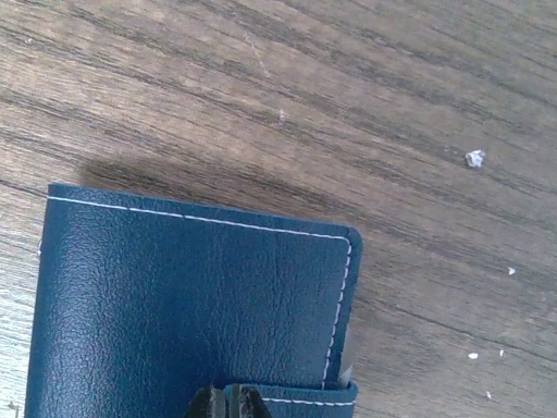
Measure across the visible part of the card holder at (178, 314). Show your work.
Physical span: about 7.9 cm
Edges: (30, 351), (349, 379)
Span in the image = sqrt((349 - 30)^2 + (379 - 351)^2) = 320 px
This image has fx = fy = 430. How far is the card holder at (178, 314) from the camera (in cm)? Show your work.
Distance = focal length * physical span / span in the image = 430 * 7.9 / 320 = 10.6 cm
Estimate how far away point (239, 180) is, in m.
0.114
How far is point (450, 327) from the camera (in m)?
0.125
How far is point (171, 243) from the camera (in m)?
0.096
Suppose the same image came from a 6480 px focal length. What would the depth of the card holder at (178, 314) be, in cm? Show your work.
Distance = focal length * physical span / span in the image = 6480 * 7.9 / 320 = 160.0 cm
